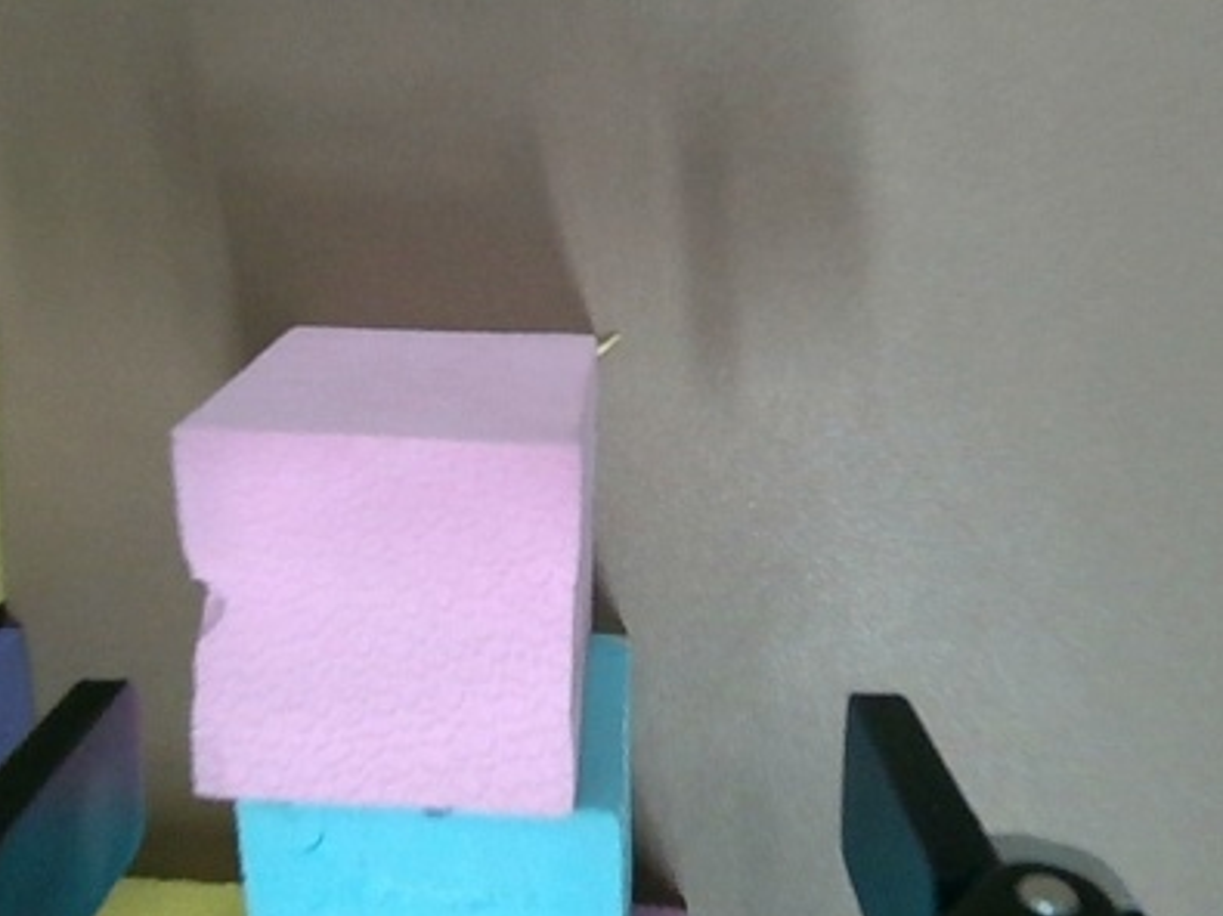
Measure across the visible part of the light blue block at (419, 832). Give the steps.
Actual size ≈ 6.0 cm
Edge pixels: (239, 832), (630, 832)
Apparent size = 630 − 239 = 391 px
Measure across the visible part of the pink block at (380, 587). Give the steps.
Actual size ≈ 7.9 cm
Edge pixels: (376, 803), (386, 333)
Apparent size = √((386 − 376)² + (803 − 333)²) = 470 px
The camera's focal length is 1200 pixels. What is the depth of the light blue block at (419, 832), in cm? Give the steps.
Depth = focal length × actual size / apparent size = 1200 × 6.0 / 391 = 18.4 cm
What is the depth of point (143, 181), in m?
0.227
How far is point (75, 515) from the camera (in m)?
0.242
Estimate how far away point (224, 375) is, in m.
0.234
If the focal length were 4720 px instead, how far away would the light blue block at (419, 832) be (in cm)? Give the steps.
Depth = focal length × actual size / apparent size = 4720 × 6.0 / 391 = 72.4 cm
